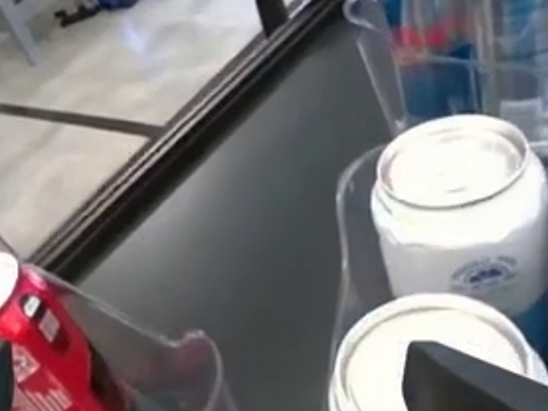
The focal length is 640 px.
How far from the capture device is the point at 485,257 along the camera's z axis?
0.848ft

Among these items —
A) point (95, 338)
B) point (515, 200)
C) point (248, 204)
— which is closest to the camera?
point (515, 200)

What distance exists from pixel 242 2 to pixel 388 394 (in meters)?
3.02

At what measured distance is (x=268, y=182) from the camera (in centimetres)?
51.4

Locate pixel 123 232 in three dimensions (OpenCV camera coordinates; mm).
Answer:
(-125, 22, 520)

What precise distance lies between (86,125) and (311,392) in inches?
95.44

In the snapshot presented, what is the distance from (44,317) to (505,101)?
299 mm

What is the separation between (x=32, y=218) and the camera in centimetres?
218.8

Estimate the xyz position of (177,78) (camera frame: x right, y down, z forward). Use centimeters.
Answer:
(-40.7, -52.5, 266.8)

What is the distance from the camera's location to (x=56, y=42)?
11.459ft

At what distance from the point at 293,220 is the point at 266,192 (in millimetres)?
45

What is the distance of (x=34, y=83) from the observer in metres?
3.15

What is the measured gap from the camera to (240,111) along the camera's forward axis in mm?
609

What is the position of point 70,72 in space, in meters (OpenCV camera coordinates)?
(-1.009, -0.665, 3.108)

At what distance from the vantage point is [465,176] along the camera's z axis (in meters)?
0.26

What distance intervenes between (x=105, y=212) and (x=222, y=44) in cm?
235.4

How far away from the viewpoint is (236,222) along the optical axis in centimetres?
48.7

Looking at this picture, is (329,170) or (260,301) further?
(329,170)

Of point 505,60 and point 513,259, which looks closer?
point 513,259

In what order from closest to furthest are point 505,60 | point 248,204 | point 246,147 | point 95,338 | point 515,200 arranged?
point 515,200
point 95,338
point 505,60
point 248,204
point 246,147

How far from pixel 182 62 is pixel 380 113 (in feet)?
7.71

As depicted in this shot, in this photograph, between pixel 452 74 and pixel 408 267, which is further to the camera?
pixel 452 74

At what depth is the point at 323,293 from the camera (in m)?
0.41
